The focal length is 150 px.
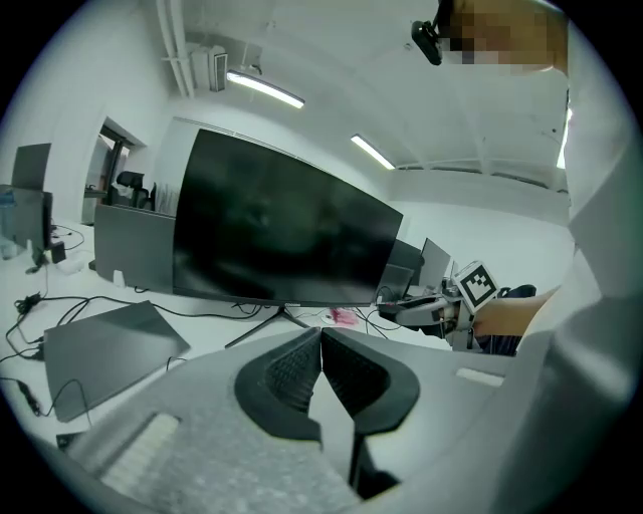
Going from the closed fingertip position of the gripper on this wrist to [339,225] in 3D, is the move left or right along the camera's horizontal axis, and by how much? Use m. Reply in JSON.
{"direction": "right", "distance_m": 0.039}

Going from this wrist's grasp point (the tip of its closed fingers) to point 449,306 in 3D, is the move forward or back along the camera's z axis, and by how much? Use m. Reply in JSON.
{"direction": "forward", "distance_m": 0.097}

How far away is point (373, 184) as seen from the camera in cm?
386.7

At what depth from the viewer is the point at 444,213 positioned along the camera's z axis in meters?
2.924

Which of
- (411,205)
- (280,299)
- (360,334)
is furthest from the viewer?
(411,205)

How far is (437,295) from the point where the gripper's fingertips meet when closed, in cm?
28.5

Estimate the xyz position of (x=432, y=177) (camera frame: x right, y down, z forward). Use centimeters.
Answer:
(295.0, -206.0, 323.4)

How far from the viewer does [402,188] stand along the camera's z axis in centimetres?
395.0

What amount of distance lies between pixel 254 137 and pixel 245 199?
2998mm

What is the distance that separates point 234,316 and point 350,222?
0.454 meters

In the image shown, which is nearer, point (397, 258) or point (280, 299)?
point (280, 299)

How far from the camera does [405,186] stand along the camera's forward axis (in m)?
3.885

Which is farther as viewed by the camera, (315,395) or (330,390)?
(330,390)

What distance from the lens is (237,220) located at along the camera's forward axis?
0.292m

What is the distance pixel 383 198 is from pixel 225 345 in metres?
4.839

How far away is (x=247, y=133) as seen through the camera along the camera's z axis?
213.7 centimetres

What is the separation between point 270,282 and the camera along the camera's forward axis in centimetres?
36.5

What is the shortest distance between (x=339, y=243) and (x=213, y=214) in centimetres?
31.0

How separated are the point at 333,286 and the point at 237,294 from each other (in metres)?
0.265

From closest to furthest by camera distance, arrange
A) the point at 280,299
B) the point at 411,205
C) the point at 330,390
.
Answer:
the point at 330,390 → the point at 280,299 → the point at 411,205

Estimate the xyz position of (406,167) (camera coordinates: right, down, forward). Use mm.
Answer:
(2522, -2600, 3785)

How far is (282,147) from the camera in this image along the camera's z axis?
8.291 feet

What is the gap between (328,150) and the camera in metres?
2.961

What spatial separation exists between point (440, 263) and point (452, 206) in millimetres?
3078

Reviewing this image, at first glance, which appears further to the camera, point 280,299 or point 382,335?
point 382,335

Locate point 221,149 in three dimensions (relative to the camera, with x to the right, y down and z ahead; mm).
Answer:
(-200, -212, 235)

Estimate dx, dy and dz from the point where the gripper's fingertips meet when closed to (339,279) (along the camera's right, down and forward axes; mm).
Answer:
(46, 22, 340)
